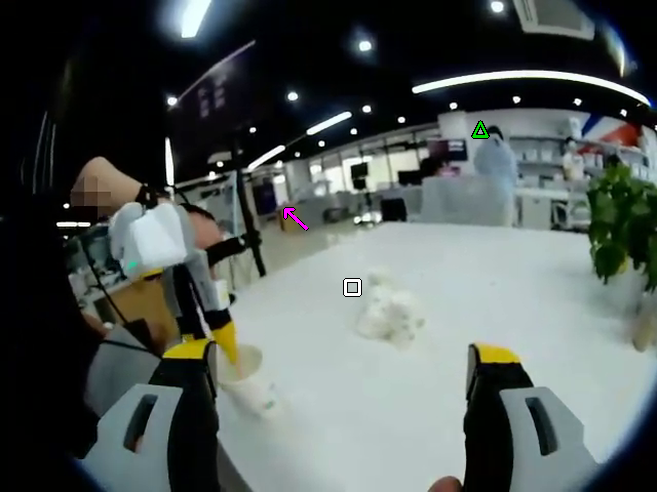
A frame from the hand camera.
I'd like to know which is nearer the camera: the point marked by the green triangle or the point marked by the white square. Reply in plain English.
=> the point marked by the white square
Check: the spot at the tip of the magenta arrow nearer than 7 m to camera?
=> Yes
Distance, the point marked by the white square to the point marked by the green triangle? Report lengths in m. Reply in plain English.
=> About 5.02 m apart.
